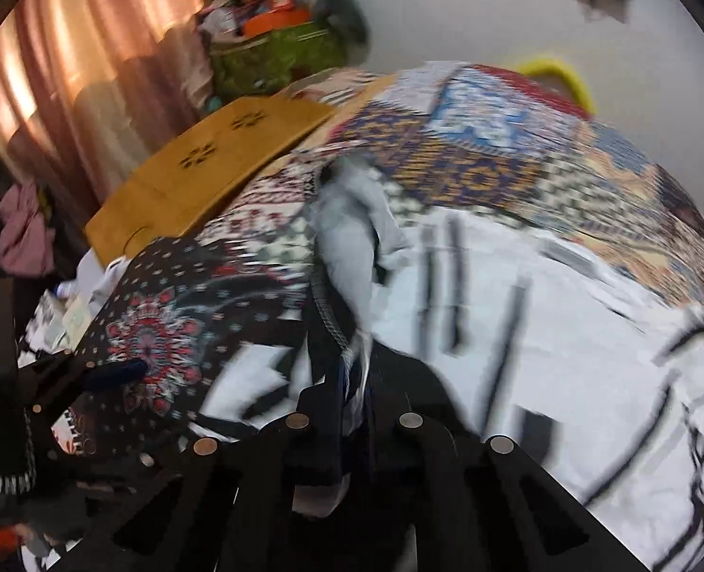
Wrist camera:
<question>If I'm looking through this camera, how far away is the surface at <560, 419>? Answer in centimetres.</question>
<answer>10.5</answer>
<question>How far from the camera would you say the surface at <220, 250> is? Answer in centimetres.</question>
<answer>23.4</answer>
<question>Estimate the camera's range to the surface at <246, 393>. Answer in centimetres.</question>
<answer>14.5</answer>
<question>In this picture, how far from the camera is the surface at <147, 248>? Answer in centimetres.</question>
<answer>24.3</answer>
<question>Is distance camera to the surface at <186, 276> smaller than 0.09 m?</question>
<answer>no</answer>
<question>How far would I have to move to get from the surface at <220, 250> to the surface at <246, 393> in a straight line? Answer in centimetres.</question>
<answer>13.8</answer>
